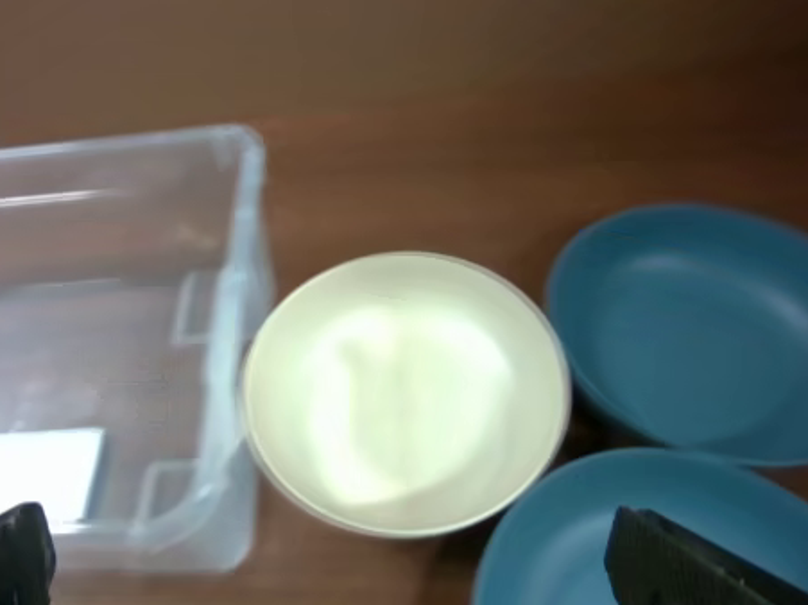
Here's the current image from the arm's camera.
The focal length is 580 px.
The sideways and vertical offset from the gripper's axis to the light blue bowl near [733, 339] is 27.0 cm right and 10.8 cm down.
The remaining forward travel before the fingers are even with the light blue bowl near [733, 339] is 29.1 cm.
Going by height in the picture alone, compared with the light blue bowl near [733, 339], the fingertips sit lower.
